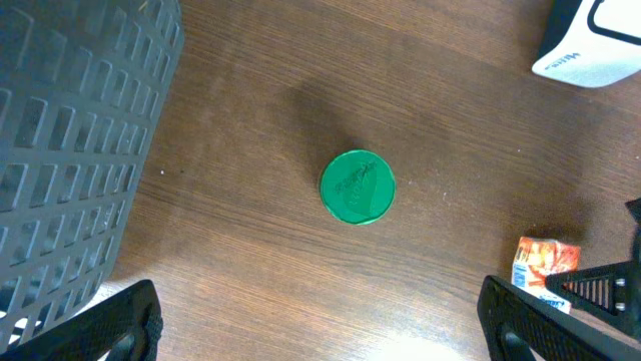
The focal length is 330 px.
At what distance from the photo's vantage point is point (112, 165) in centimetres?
27.8

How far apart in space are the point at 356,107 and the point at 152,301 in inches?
12.19

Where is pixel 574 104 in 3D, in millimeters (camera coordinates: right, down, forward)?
(296, -90, 376)

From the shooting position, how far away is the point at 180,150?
14.16 inches

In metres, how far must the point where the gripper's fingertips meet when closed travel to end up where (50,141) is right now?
0.194

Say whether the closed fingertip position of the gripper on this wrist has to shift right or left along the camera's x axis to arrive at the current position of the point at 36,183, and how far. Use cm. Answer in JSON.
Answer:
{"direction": "left", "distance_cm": 16.7}

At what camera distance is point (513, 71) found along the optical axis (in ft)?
1.224

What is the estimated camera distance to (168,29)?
305 mm

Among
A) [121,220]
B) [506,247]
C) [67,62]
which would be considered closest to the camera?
[67,62]

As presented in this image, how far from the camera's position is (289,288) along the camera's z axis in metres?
0.366

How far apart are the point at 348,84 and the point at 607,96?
306 mm

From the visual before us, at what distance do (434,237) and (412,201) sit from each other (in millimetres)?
49

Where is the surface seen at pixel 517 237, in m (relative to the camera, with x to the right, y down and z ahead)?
(0.228, 0.065, 0.376)

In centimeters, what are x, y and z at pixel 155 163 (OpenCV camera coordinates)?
(-18.4, -1.9, 35.9)

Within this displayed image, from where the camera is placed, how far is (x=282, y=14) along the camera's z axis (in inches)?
14.27

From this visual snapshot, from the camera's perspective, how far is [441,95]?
370 mm

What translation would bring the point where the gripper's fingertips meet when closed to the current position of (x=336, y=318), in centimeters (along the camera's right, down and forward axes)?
(1.7, 12.2, 27.3)

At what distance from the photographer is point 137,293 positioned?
87 mm

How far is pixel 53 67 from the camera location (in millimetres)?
173

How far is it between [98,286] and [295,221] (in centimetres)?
21.4

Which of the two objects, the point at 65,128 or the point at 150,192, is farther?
the point at 150,192

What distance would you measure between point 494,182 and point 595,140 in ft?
0.431

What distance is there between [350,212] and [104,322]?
0.735ft

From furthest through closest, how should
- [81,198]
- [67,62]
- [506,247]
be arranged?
[506,247], [81,198], [67,62]

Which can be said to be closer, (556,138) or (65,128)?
(65,128)

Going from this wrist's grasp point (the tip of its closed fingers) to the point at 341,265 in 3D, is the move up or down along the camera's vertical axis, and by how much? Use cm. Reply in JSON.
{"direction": "down", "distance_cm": 6.1}

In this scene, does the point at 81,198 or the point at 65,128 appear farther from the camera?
the point at 81,198
